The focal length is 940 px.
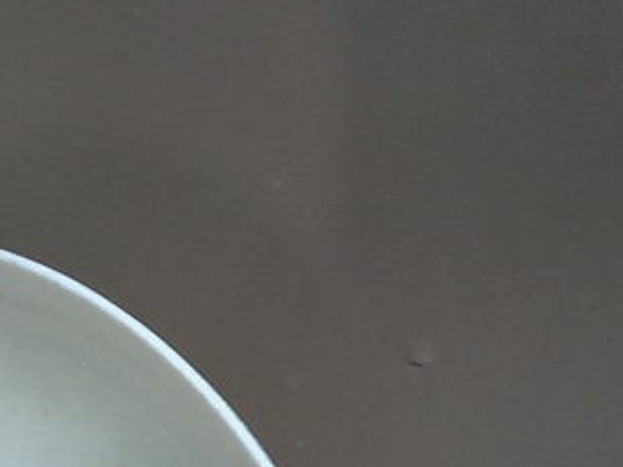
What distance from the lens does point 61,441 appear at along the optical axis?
0.18 m

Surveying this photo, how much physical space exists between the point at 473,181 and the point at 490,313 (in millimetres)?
34

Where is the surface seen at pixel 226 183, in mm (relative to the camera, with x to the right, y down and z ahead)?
(-24, -14, 263)

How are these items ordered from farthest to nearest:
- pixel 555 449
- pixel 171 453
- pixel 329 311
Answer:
pixel 329 311 > pixel 555 449 > pixel 171 453

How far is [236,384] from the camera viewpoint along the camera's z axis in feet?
0.82

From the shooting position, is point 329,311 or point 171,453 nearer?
point 171,453

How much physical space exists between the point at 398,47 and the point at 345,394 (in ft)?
0.31

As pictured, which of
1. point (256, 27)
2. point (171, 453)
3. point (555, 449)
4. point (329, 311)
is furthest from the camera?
point (256, 27)

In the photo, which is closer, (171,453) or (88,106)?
(171,453)

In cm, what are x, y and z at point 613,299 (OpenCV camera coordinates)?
(7.3, 1.6, 22.7)

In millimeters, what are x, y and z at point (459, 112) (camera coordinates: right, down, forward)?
(38, -31, 247)

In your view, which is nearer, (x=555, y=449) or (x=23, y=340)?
(x=23, y=340)

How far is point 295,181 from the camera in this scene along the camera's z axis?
0.26m

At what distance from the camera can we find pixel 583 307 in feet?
0.75

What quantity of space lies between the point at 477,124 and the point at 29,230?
134 mm

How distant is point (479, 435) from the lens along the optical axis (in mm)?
230

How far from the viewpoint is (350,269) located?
248mm

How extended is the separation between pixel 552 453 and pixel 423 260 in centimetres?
5.8

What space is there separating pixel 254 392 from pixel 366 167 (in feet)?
0.22

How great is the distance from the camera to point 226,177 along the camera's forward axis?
0.26 m

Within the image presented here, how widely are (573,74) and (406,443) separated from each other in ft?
0.34

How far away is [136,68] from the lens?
0.914 ft

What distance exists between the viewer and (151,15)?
11.04 inches
